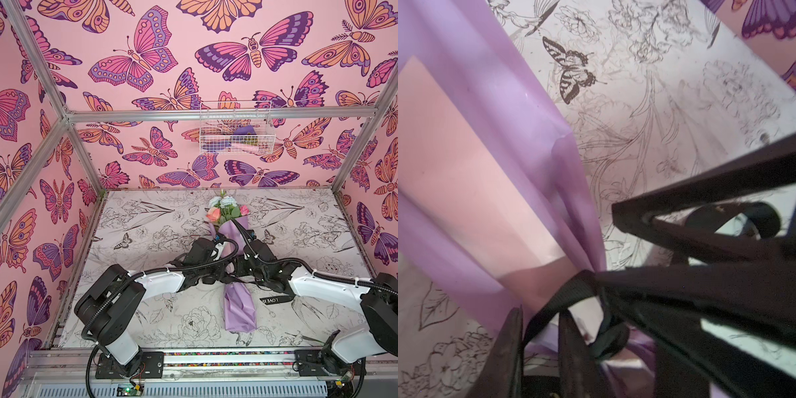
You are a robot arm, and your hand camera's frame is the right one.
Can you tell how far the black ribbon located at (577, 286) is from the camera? 0.084 metres
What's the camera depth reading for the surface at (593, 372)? 0.064 metres
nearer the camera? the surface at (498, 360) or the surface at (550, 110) the surface at (498, 360)
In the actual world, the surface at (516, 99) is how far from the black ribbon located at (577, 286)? 0.101 metres
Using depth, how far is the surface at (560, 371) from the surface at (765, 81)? 0.512 metres
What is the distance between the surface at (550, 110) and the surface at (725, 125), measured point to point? 0.281 metres
